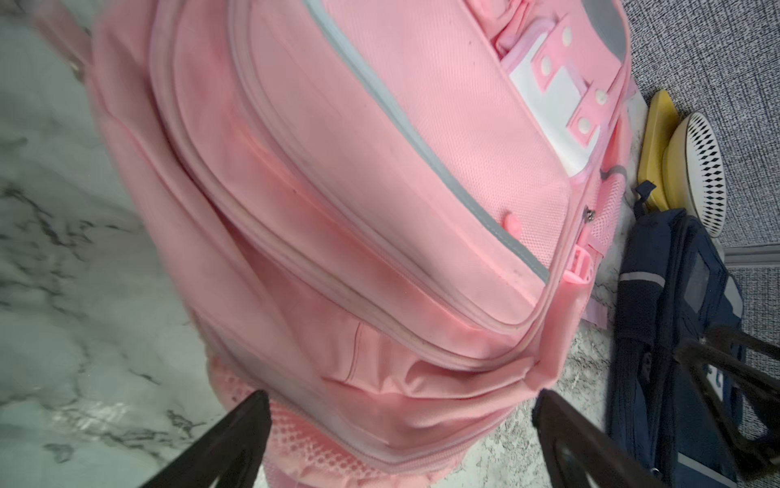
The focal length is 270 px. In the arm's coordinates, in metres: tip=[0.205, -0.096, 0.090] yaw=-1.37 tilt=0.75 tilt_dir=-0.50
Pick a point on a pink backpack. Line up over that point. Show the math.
Pink backpack: at (369, 160)
Spot straight below the gripper: (348, 364)
Offset right in the picture: about 0.003 m
Offset up in the picture: about 0.089 m
Picture right, in the arm's axes = (cos(yaw), sin(yaw)) = (cos(-1.37), sin(-1.37)) = (0.199, -0.980)
Picture up, in the arm's axes = (-sin(yaw), cos(yaw)) = (0.980, 0.199)
Move = offset right * picture right + offset up * picture up = 0.003 * (0.199, -0.980) + 0.089 * (0.980, 0.199) = (0.088, 0.015) m
New position = tip + move = (0.205, -0.096) + (0.088, 0.015) = (0.293, -0.081) m
Distance to move = sqrt(0.088^2 + 0.015^2) = 0.089 m
Lined up already (within 0.02 m)? 0.089 >= 0.02, so no
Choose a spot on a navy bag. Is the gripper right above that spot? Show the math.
Navy bag: at (678, 292)
Spot straight below the gripper: (348, 364)
Offset right in the picture: about 0.429 m
Offset up in the picture: about 0.015 m
Picture right, in the arm's axes = (cos(yaw), sin(yaw)) = (cos(-1.37), sin(-1.37)) = (0.199, -0.980)
Picture up, in the arm's axes = (-sin(yaw), cos(yaw)) = (0.980, 0.199)
Move = offset right * picture right + offset up * picture up = 0.429 * (0.199, -0.980) + 0.015 * (0.980, 0.199) = (0.100, -0.417) m
New position = tip + move = (0.205, -0.096) + (0.100, -0.417) = (0.305, -0.513) m
Distance to move = sqrt(0.100^2 + (-0.417)^2) = 0.429 m
Lined up (within 0.02 m)? 0.429 >= 0.02, so no
